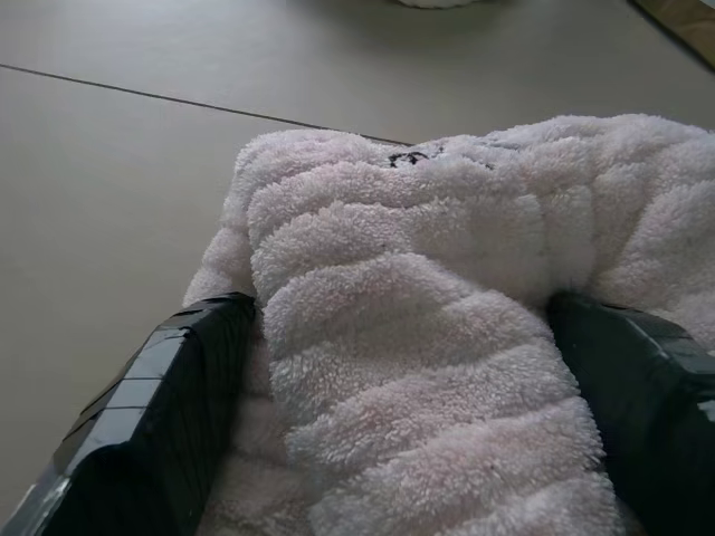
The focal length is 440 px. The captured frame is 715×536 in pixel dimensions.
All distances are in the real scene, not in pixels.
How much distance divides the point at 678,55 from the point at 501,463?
0.200 metres

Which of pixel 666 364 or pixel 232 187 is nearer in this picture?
pixel 666 364

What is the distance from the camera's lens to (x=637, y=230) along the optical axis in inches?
3.63

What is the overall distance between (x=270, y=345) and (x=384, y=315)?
0.020 metres

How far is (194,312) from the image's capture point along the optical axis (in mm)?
83

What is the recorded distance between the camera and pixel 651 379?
0.066 metres

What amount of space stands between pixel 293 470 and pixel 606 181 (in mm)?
84

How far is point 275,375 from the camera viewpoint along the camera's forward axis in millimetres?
72

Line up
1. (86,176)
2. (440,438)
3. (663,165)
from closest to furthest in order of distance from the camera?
(440,438) → (663,165) → (86,176)

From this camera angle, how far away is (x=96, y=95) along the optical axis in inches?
6.14

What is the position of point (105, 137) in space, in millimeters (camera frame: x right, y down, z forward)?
(-81, -43, 144)

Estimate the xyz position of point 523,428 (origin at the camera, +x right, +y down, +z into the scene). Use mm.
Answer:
(25, 23, 65)

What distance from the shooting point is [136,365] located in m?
0.064

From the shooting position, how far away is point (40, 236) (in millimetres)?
120

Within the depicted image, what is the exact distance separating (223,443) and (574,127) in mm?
101

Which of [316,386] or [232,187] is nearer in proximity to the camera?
[316,386]

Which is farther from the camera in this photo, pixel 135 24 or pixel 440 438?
pixel 135 24

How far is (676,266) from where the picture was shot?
88mm

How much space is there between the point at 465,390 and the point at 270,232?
0.043 m

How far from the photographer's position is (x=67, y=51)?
0.558 ft

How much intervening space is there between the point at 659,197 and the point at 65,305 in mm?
138

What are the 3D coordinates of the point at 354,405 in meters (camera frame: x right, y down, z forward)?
(0.000, 0.021, 0.066)

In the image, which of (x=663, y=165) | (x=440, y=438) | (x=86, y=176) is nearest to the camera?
(x=440, y=438)
